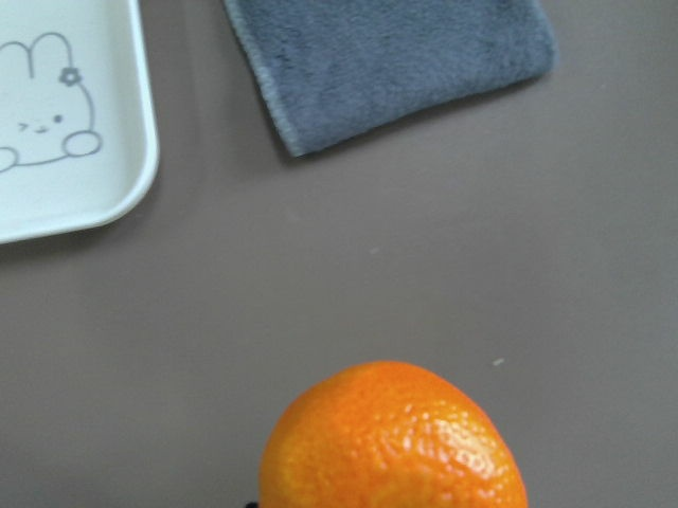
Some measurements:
In three-dimensional space, how far apart are the spot at pixel (535, 292) and the spot at pixel (523, 412)?
Options: 50 millimeters | 99 millimeters
50 millimeters
Does the gap between the lens and the spot at pixel (311, 322) exceed 100 millimeters?
Options: Yes | No
Yes
Range to the spot at pixel (535, 292)?
Options: 209 millimeters | 380 millimeters | 694 millimeters | 114 millimeters
209 millimeters
Compute the depth of the spot at pixel (16, 322) in camera coordinates.
Options: 108 millimeters | 226 millimeters
226 millimeters
Give me the range from the camera to the spot at pixel (523, 412).
Options: 204 millimeters | 122 millimeters | 576 millimeters | 343 millimeters
204 millimeters
Find the real distance, not the image one, between the spot at pixel (16, 322) and the spot at pixel (311, 322).
Options: 138 millimeters | 66 millimeters
138 millimeters
Estimate the true distance between the spot at pixel (439, 133) and the spot at pixel (73, 459).
Options: 218 millimeters | 330 millimeters
218 millimeters
For this image, determine the depth of the spot at pixel (439, 133).
Options: 432 millimeters | 218 millimeters | 110 millimeters | 56 millimeters
218 millimeters
